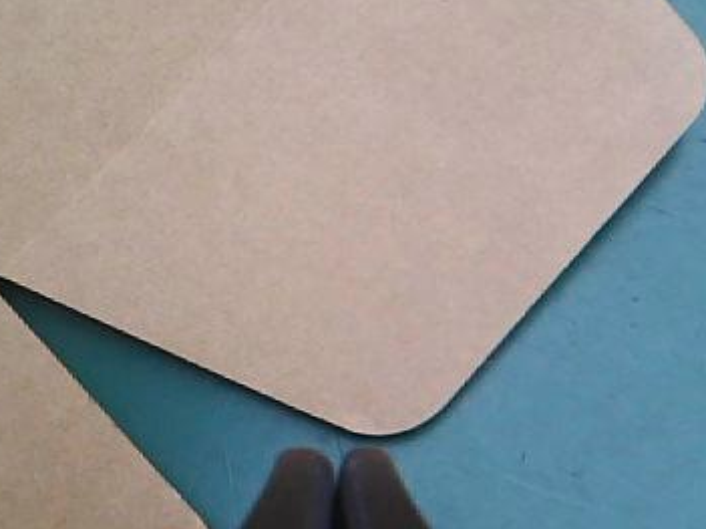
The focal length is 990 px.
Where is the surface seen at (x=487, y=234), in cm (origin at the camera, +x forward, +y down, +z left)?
(23.3, -0.7, -3.1)

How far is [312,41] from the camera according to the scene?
0.834ft

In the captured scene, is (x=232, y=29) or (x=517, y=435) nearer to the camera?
(x=517, y=435)

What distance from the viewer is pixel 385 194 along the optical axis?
0.779 ft

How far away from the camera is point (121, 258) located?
0.234m

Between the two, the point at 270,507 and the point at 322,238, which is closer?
the point at 270,507

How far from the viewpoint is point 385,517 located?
100 mm

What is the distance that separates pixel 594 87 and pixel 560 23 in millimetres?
20

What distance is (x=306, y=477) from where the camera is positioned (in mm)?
109

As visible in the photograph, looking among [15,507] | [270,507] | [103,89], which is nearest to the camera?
[270,507]

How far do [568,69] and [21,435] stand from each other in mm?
156

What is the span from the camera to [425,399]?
0.220 meters

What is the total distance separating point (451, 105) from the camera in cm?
24.6

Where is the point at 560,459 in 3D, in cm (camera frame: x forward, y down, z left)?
(21.5, 4.2, -4.4)

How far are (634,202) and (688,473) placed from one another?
6.3cm

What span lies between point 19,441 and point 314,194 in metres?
0.088

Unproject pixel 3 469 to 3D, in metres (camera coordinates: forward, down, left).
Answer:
(0.217, 0.045, 0.077)

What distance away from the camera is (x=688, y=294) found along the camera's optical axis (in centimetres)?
22.7

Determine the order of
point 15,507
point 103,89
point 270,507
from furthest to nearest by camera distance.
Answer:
point 103,89 → point 15,507 → point 270,507

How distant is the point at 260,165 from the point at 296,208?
1.5 cm

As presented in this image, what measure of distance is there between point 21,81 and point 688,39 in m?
0.168

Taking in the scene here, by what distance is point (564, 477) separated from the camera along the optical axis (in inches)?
8.41
